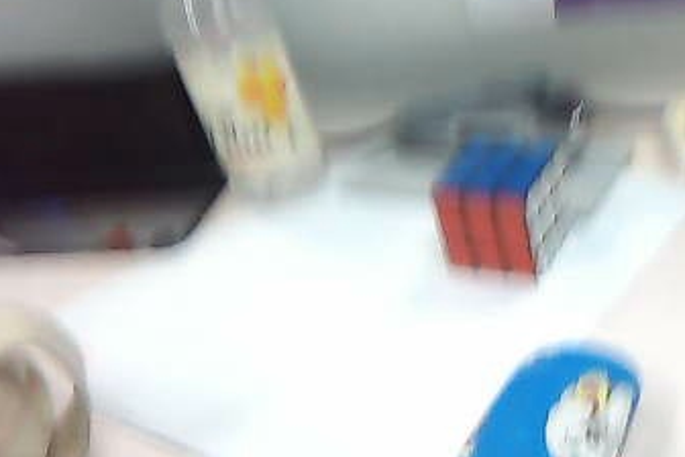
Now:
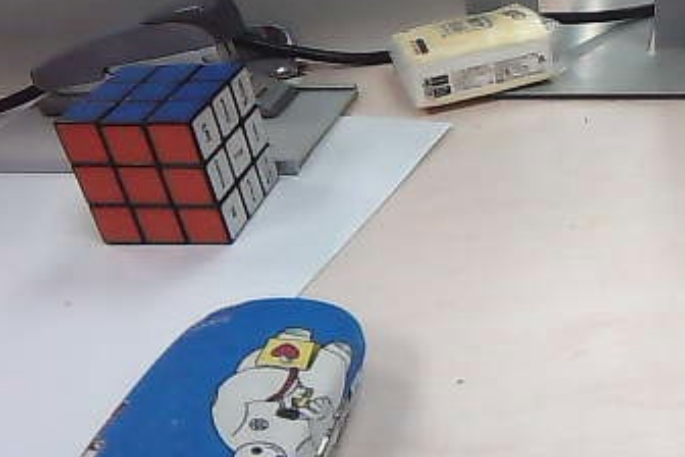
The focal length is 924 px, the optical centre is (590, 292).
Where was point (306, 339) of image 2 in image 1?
[604, 378]
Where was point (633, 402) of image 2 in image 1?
out of view
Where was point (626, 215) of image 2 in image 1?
out of view
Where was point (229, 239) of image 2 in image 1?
[535, 272]
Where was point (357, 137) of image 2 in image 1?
[633, 191]
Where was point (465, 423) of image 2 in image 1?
out of view
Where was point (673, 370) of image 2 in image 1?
out of view
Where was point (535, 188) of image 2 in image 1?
out of view
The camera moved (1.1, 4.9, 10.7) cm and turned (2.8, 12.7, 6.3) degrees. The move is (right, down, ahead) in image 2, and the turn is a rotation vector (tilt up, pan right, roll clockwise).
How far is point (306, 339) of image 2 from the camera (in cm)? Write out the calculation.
Match in image 1: (604, 378)
Lens distortion: small
With the camera's turn undone = (604, 378) rotated by (-2.8, -12.7, -6.3) degrees = (409, 435)
Shift in x = 409 − 306 = 103 px
Pixels from centre = 409 − 590 = -181 px
Depth = (focal length × move right − pixels from centre × move ahead) ÷ shift = (924 × 1.1 − (-181) × 10.7) ÷ 103 = (1016.4 − (-1936.7)) ÷ 103 = 2953.1 ÷ 103 = 28.7 cm
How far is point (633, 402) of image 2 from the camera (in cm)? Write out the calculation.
Match in image 1: out of view, so can't triangulate
Depth by eye ≈ 30.5 cm
